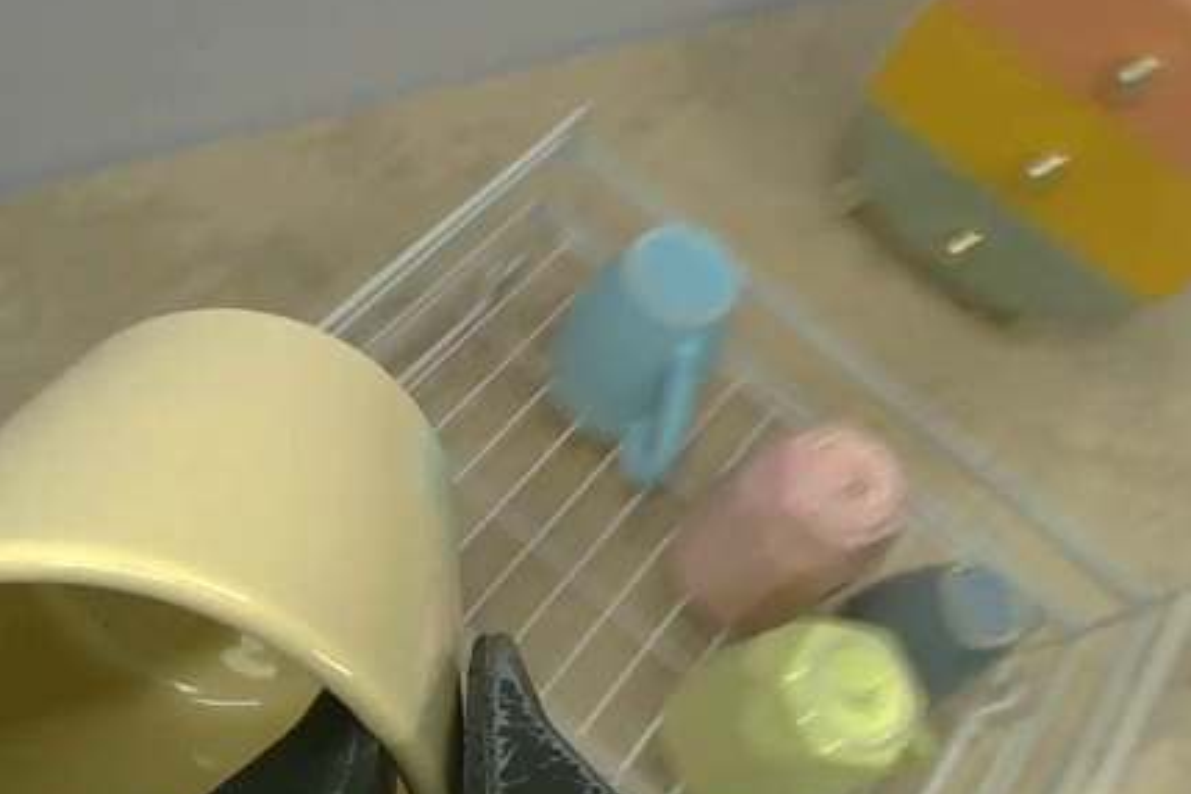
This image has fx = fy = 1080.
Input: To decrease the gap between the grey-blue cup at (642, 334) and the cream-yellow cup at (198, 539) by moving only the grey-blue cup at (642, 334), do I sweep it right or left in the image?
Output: left
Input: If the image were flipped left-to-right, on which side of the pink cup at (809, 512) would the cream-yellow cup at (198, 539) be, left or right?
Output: right
